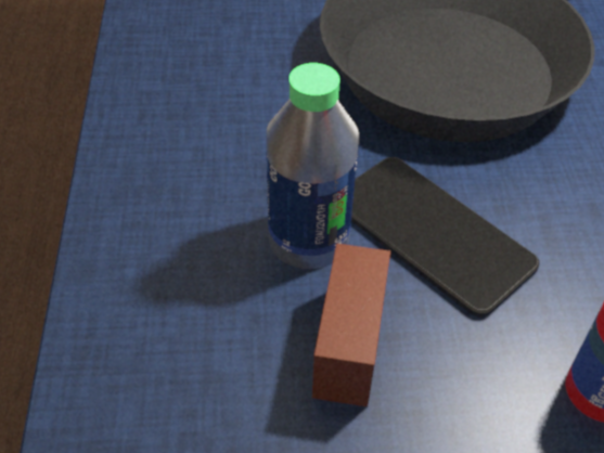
**Could you estimate how far the surface at 541,3 is from the camera? Report lengths in cm.**
74.3

**Is the block at pixel 350,325 further back in the scene than the pan at pixel 458,44? Return a boolean.**
false

**Camera distance of the surface at 197,303? Report lengths in cm.**
55.1

